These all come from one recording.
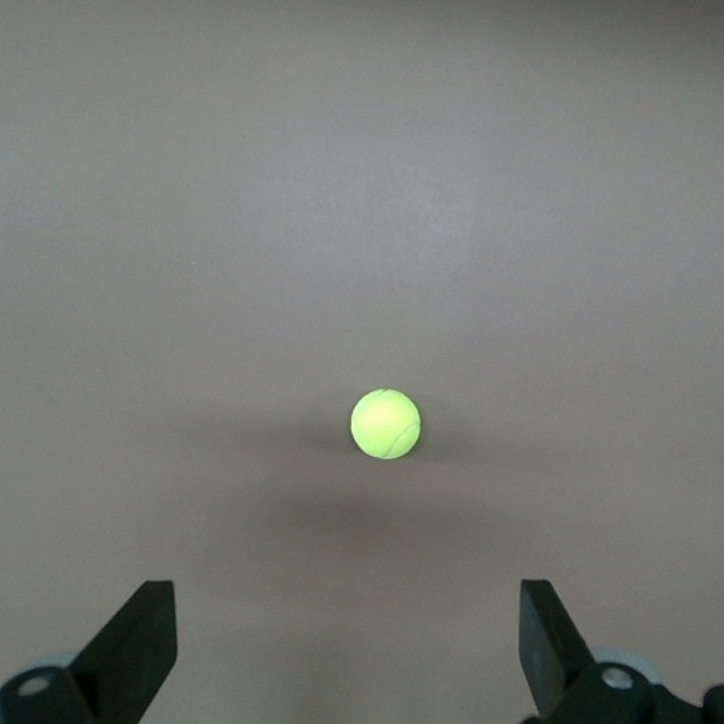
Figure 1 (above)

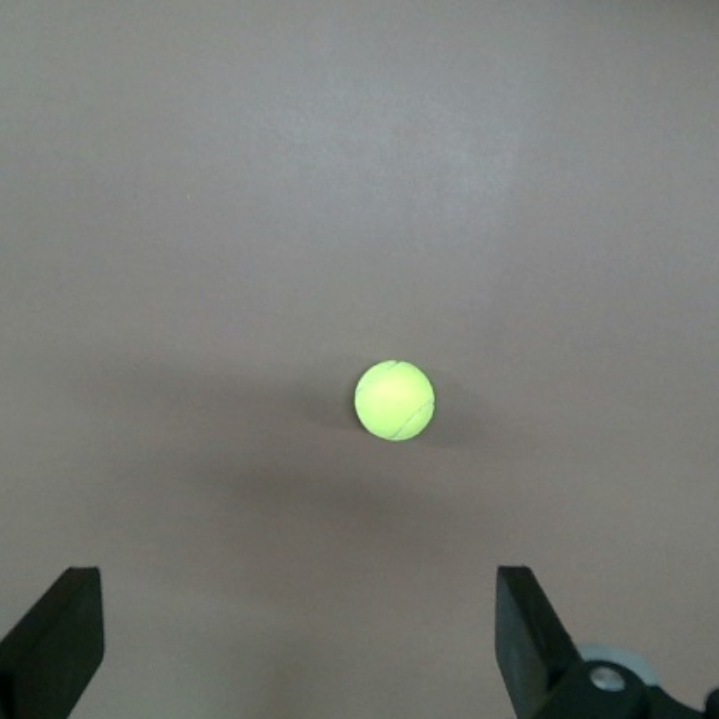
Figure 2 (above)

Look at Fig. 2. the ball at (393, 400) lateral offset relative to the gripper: 0.050m right
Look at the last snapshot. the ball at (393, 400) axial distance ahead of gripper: 0.370m
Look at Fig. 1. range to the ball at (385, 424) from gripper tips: 0.371m
